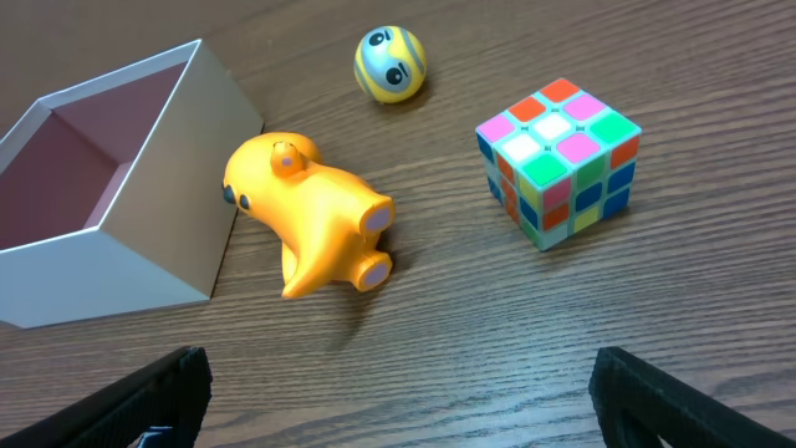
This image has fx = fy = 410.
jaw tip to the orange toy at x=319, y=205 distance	0.134 m
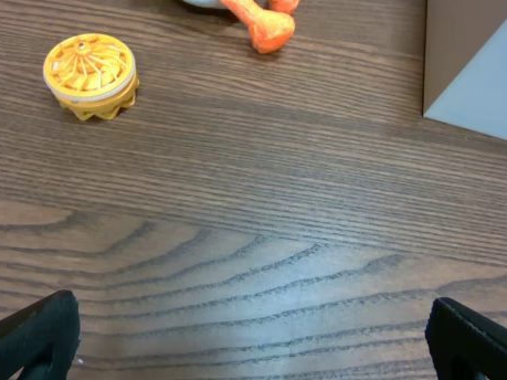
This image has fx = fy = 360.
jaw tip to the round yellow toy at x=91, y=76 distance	0.169 m
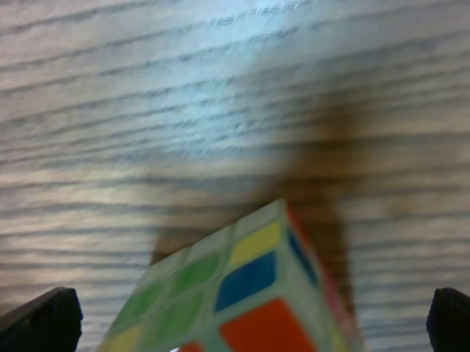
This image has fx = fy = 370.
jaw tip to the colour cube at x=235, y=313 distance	0.024 m
